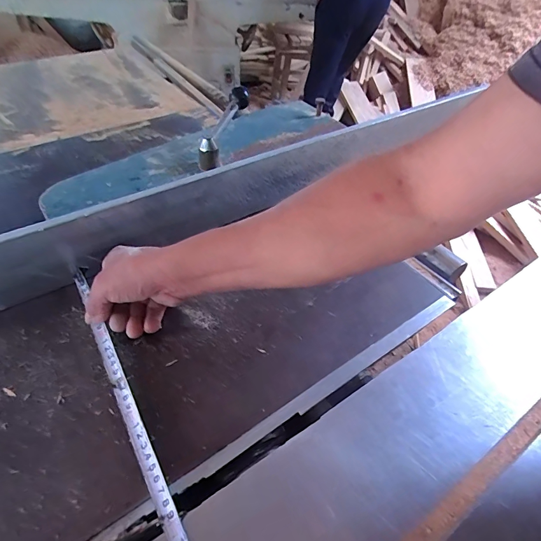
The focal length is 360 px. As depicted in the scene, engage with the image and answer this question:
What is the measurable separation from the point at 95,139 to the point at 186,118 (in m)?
0.190

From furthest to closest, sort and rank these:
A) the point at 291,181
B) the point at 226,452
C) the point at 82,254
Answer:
the point at 291,181
the point at 82,254
the point at 226,452

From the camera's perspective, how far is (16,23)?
2.003 meters

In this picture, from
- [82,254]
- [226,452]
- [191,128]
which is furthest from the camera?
[191,128]

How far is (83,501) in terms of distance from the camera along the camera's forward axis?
29.1 cm

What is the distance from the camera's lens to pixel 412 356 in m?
0.397

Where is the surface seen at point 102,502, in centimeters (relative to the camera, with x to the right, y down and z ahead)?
(-13.7, 19.0, 29.1)

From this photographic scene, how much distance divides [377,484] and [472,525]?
7.8 cm

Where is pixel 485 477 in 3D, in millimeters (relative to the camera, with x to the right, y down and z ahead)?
(195, 187, 322)

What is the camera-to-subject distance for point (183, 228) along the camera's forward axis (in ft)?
1.627

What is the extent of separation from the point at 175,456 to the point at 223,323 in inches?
5.76

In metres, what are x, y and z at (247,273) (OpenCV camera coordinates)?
(-0.022, 0.003, 0.334)

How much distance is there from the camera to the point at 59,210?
1.472 ft

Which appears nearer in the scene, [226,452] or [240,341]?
[226,452]

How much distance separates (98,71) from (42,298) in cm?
78.4

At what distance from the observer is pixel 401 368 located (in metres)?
0.386

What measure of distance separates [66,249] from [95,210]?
0.191 ft

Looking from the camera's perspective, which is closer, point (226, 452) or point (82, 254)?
point (226, 452)

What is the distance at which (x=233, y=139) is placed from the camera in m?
0.589

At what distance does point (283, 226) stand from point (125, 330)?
20.7cm

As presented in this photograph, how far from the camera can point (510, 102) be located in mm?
229

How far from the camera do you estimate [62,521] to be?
281 millimetres

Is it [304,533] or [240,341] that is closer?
[304,533]
